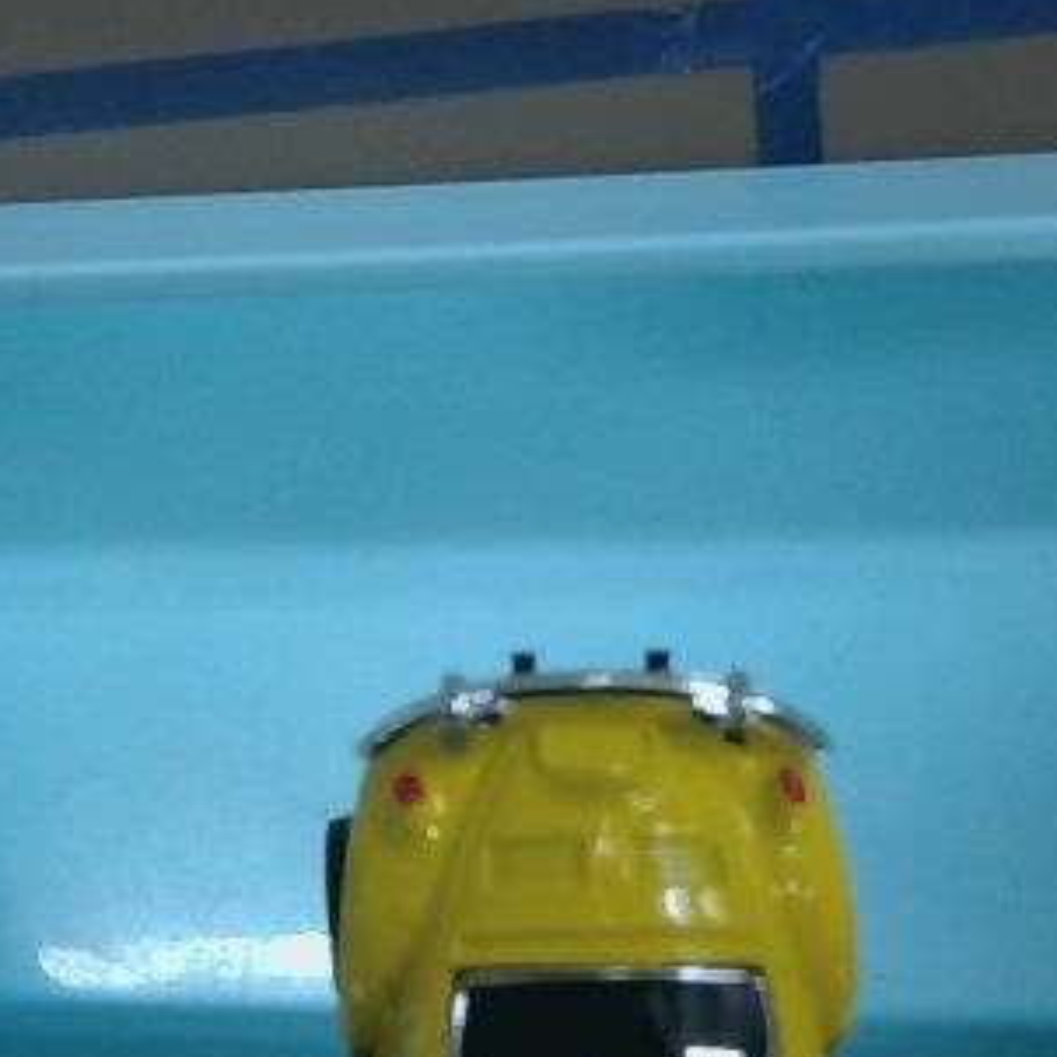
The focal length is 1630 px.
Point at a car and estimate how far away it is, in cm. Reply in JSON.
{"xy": [586, 873], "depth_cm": 13.6}
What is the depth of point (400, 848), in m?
0.141
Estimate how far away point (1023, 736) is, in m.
0.281
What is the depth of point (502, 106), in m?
0.255
